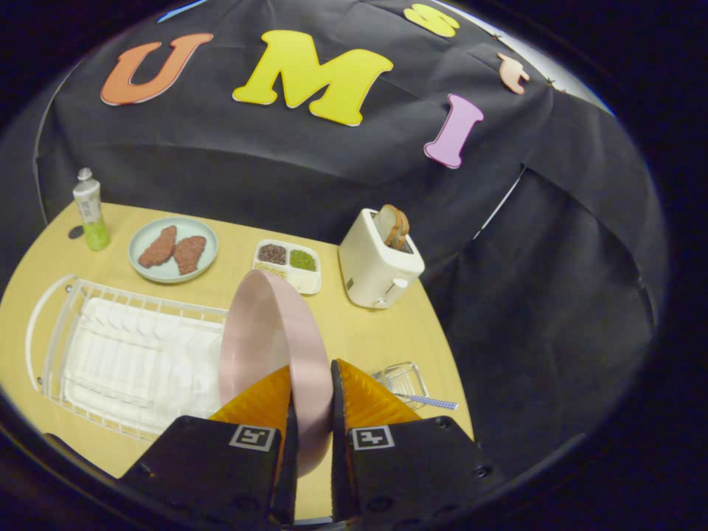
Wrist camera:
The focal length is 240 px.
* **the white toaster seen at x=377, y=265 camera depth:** 0.476 m.
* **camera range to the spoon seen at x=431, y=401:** 0.298 m.
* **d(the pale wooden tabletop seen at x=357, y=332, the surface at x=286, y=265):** 0.238 m.
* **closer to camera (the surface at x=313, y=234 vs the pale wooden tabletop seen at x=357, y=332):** The pale wooden tabletop seen at x=357, y=332.
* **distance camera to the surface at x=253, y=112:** 0.432 m.
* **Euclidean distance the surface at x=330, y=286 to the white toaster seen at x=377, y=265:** 0.144 m.
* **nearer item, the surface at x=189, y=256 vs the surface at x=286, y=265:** The surface at x=189, y=256.
